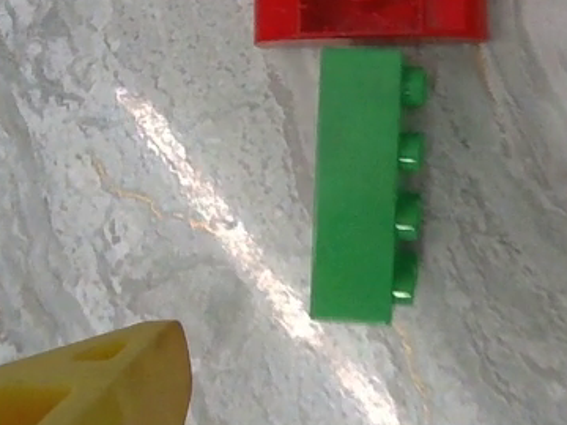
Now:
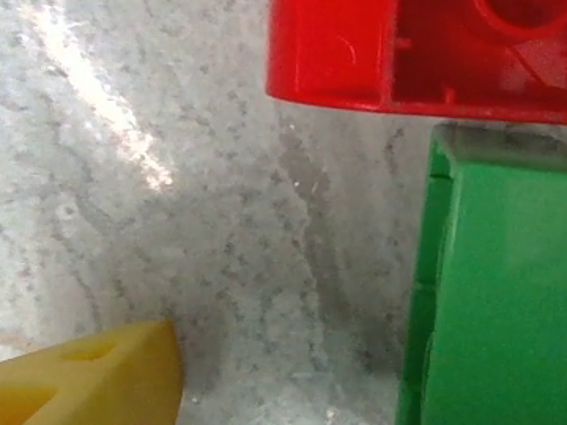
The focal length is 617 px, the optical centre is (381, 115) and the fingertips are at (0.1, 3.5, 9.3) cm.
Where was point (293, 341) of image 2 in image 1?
[279, 185]
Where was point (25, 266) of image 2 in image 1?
[141, 154]
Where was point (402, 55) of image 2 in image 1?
[304, 12]
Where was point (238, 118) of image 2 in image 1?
[246, 66]
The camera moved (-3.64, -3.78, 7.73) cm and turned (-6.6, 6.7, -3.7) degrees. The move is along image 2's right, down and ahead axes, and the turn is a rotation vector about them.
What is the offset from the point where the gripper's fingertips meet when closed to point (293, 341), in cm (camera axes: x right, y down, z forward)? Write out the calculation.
Match in image 1: (279, 185)
Lens distortion: small
With the camera's turn undone = (279, 185) rotated by (6.6, -6.7, 3.7) degrees = (202, 105)
Shift in y = 105 − 341 = -236 px
Pixels from centre = 105 − 115 = -10 px
Depth = (focal length × move down − pixels from centre × move ahead) ÷ shift = (617 × (-3.78) − (-10) × 7.73) ÷ (-236) = (-2332.26 − (-77.3)) ÷ (-236) = -2254.96 ÷ (-236) = 9.6 cm
Right of the camera = (x − centre x) × depth ÷ focal length = (293 − 381) × 9.6 ÷ 617 = -1.4 cm
Down from the camera = (y − centre y) × depth ÷ focal length = (341 − 115) × 9.6 ÷ 617 = 3.5 cm
Offset = (right, down, depth) − fingertips = (-1.4, 3.5, 9.6) − (0.1, 3.5, 9.3) = (-1.5, 0.0, 0.3) cm
If I closed now, would that point be between the fingertips? yes
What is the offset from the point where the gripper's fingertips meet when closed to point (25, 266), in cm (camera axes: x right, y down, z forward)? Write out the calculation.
Match in image 1: (141, 154)
Lens distortion: small
With the camera's turn undone = (141, 154) rotated by (6.6, -6.7, 3.7) degrees = (53, 64)
Shift in y = 64 − 266 = -202 px
Pixels from centre = 64 − 115 = -51 px
Depth = (focal length × move down − pixels from centre × move ahead) ÷ shift = (617 × (-3.78) − (-51) × 7.73) ÷ (-202) = (-2332.26 − (-394.23)) ÷ (-202) = -1938.03 ÷ (-202) = 9.6 cm
Right of the camera = (x − centre x) × depth ÷ focal length = (25 − 381) × 9.6 ÷ 617 = -5.5 cm
Down from the camera = (y − centre y) × depth ÷ focal length = (266 − 115) × 9.6 ÷ 617 = 2.3 cm
Offset = (right, down, depth) − fingertips = (-5.5, 2.3, 9.6) − (0.1, 3.5, 9.3) = (-5.6, -1.2, 0.3) cm
If I closed now, would that point be between the fingertips? no
